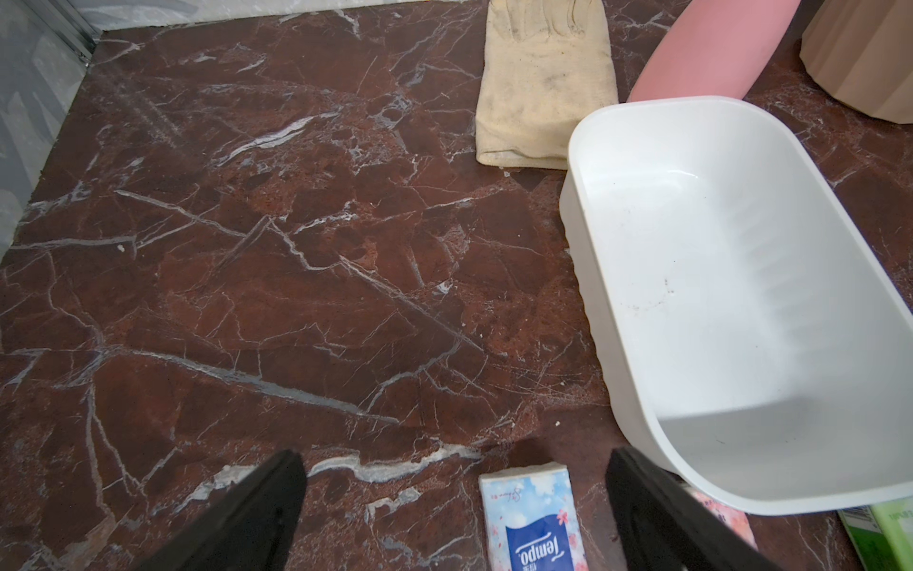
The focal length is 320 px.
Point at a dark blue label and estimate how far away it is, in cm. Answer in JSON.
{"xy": [537, 544], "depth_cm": 17.2}
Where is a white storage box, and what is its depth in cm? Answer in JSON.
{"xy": [749, 314], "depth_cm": 24.3}
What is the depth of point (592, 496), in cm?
20.4
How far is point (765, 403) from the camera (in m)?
0.220
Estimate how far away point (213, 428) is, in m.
0.221
